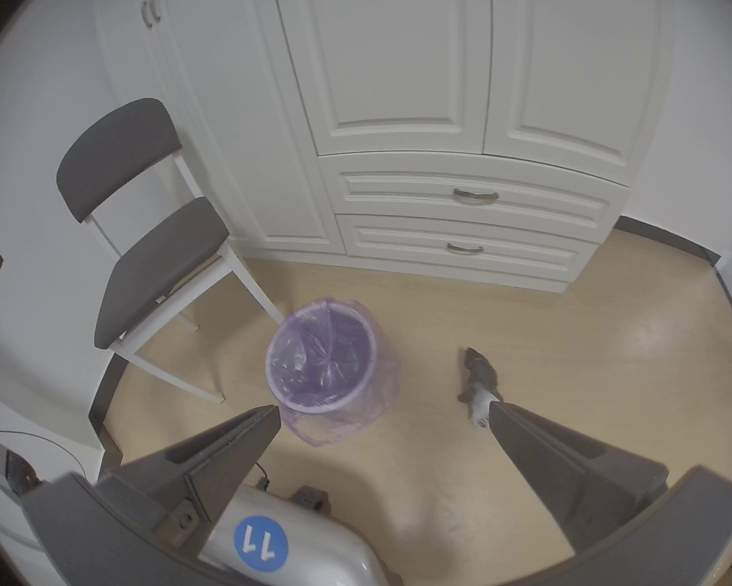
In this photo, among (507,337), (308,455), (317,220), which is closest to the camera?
(308,455)

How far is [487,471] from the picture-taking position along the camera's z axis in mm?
415

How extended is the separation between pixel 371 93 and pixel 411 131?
11.8 cm

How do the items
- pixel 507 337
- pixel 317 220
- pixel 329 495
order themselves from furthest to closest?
pixel 317 220 > pixel 507 337 > pixel 329 495

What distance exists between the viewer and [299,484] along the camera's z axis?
466mm

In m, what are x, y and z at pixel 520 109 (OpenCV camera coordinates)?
(0.296, -0.361, 0.309)

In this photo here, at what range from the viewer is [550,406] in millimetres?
464

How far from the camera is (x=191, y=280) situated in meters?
0.400

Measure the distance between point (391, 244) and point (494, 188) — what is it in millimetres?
353

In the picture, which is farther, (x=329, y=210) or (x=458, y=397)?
(x=329, y=210)

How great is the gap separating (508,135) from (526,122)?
0.153 feet

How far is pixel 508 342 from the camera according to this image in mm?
603

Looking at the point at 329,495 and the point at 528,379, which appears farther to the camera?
the point at 528,379

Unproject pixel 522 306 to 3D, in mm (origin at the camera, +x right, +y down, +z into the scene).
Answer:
(523, 44, 663)

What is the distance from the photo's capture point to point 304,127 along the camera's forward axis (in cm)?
47.3

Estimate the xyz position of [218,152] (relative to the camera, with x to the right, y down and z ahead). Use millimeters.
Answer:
(-469, -436, 577)

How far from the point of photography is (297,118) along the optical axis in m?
0.456

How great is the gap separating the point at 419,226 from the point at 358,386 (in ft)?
1.521

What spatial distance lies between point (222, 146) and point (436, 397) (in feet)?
3.134

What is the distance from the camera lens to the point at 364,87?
37.1cm

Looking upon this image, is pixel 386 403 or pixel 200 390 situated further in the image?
pixel 200 390

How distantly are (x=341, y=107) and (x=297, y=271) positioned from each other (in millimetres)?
648

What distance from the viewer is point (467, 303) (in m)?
0.710
